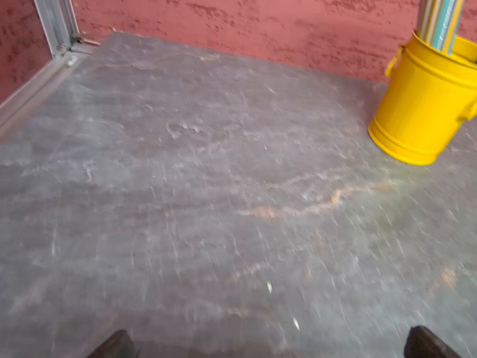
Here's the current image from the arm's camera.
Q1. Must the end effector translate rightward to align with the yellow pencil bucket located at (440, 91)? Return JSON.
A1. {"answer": true}

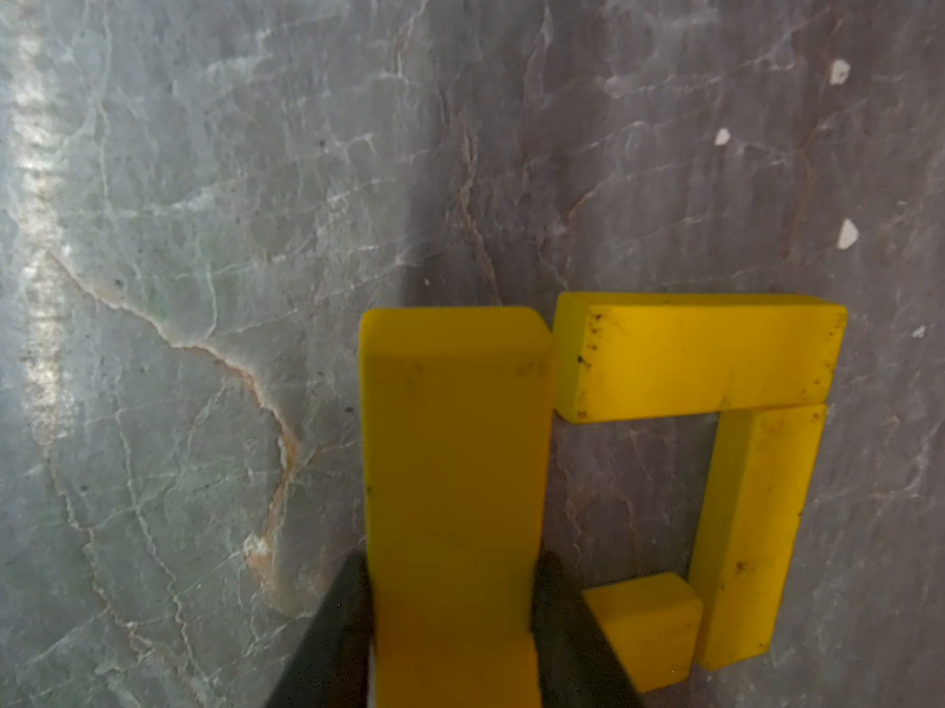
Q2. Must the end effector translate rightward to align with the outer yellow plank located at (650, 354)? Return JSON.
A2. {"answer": true}

